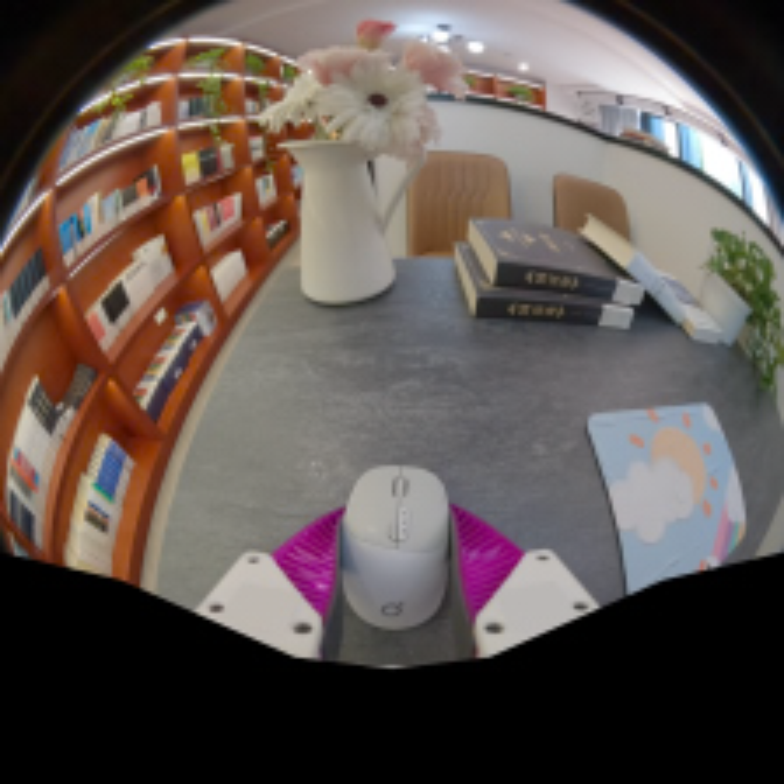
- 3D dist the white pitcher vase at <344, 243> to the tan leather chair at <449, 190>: 0.910 m
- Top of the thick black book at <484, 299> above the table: 0.033 m
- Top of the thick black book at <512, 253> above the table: 0.069 m
